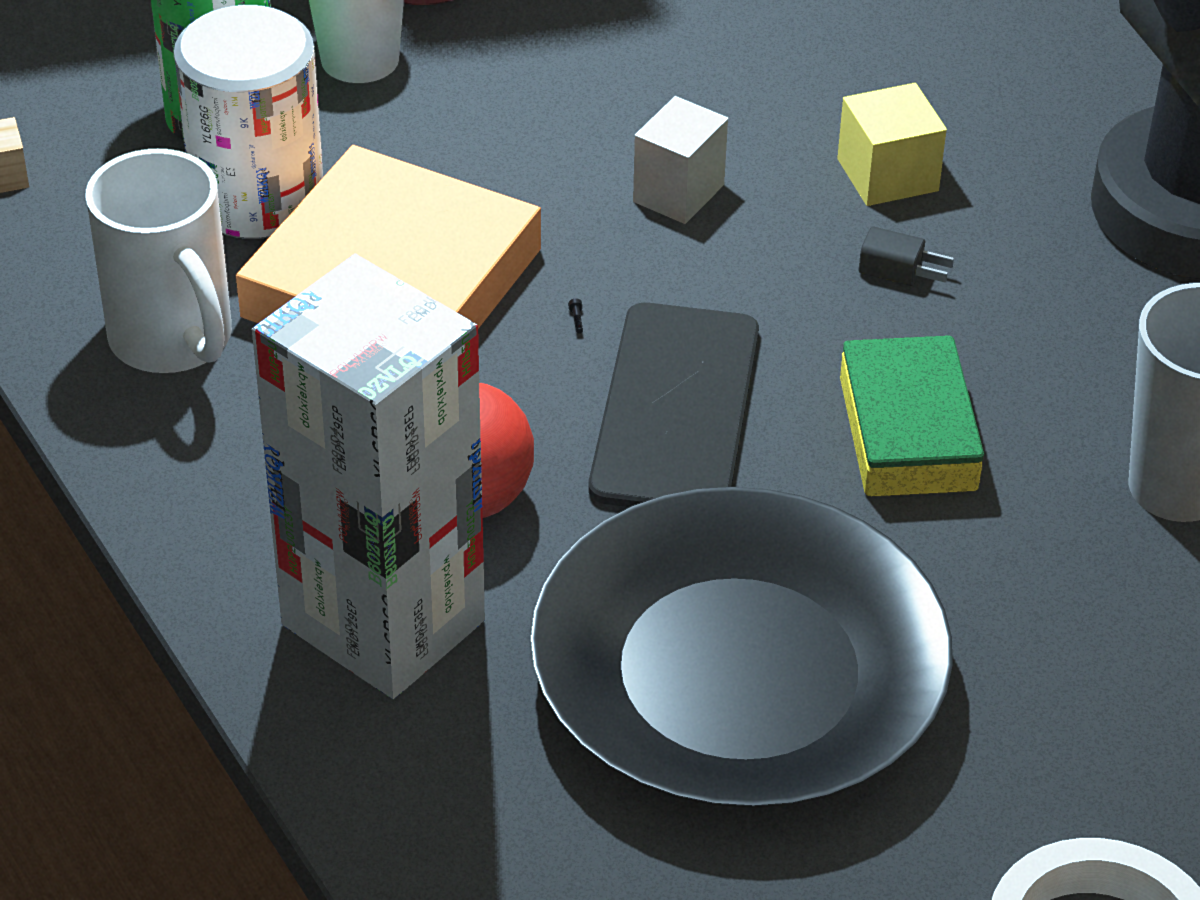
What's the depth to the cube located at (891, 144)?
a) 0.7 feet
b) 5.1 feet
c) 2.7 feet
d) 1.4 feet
b
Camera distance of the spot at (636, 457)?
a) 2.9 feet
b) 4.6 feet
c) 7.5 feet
b
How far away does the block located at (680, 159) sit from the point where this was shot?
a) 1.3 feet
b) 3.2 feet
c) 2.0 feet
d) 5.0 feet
d
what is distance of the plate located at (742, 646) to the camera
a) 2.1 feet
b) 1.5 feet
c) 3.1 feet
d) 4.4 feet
d
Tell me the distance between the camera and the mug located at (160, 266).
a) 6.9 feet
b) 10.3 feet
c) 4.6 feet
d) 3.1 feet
c
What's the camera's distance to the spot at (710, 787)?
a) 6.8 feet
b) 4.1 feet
b
